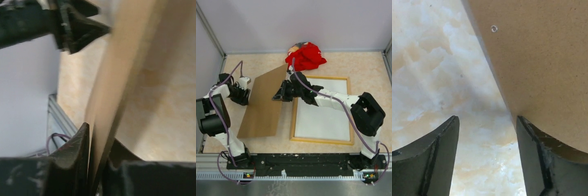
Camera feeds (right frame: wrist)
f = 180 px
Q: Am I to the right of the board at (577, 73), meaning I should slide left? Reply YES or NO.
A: NO
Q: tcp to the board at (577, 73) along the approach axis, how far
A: Roughly 2.4 cm ahead of the tips.
